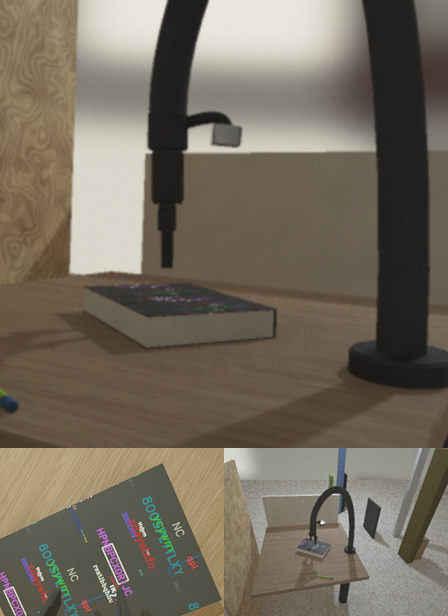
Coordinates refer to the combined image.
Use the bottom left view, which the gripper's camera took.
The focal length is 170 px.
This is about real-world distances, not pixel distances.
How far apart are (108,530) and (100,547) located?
0.062ft

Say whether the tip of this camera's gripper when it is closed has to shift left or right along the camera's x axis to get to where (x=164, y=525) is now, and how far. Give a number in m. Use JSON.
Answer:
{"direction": "right", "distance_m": 0.071}

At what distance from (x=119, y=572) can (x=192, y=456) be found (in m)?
0.15

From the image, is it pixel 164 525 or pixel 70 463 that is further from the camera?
pixel 70 463

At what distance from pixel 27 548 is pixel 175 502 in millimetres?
159

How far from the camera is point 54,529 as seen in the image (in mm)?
173

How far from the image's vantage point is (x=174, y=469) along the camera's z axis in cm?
20.3

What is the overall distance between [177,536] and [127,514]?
54 mm

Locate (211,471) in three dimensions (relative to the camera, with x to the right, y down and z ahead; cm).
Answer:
(11.3, -6.9, 20.4)

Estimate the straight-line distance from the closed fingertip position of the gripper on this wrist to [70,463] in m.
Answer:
0.15

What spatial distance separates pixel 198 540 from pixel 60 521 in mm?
159

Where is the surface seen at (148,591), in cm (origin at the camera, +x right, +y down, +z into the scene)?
(3.7, 6.1, 17.8)

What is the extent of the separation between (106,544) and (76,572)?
4.3 cm

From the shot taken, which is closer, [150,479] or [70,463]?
[150,479]

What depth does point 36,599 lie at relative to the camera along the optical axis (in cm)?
17.7

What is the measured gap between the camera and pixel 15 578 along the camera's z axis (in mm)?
175

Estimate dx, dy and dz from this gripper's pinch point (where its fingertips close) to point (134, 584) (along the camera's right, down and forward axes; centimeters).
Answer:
(4.2, 0.0, 3.8)

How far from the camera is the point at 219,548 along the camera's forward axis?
209 mm

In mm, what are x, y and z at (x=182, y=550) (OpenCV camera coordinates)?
(70, 18, 176)

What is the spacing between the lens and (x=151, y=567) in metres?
0.18

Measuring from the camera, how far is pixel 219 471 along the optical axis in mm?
204

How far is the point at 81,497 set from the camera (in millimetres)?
203

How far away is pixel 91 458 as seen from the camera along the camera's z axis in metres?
0.20
